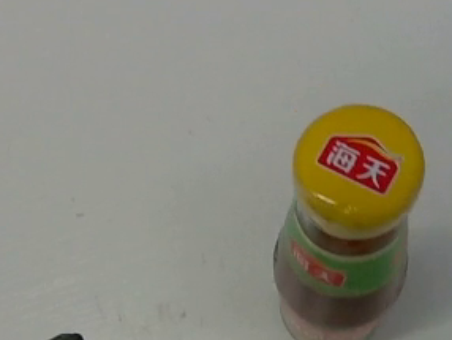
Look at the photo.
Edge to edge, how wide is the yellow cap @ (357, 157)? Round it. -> 3 cm
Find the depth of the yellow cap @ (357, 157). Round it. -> 15 cm
